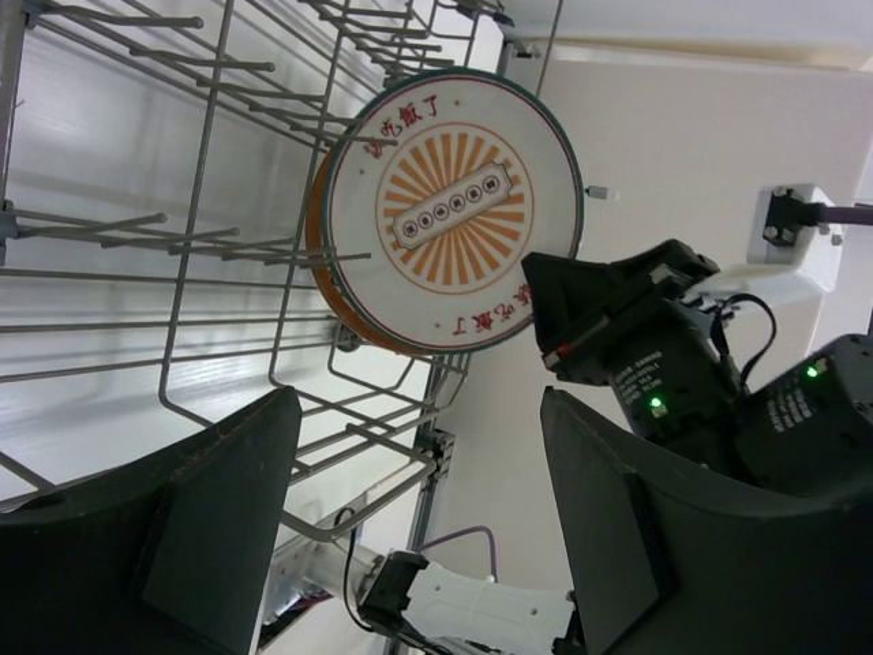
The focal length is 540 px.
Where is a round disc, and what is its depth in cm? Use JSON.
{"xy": [478, 187], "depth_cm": 38.0}
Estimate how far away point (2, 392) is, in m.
0.29
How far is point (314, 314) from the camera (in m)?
0.53
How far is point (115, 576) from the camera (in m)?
0.06
